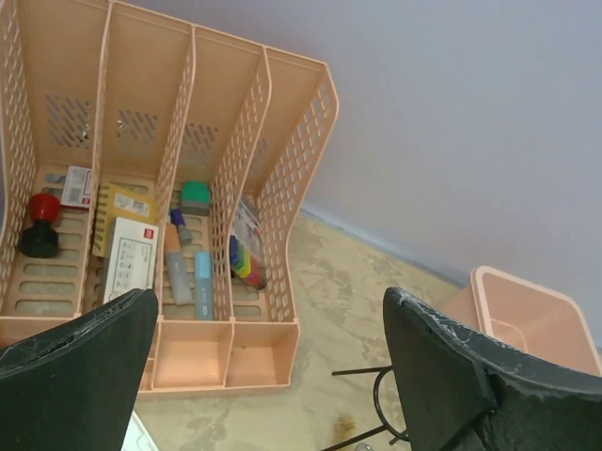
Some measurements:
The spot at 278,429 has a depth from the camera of 49.5 centimeters.
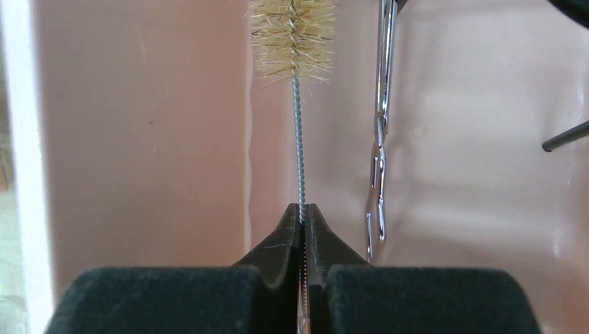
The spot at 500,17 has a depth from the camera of 17.0 centimeters.
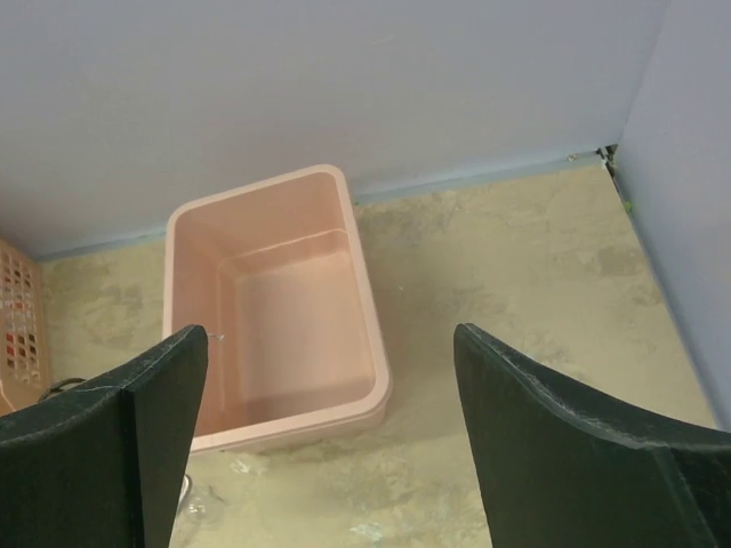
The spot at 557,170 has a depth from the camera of 68.5 centimeters.
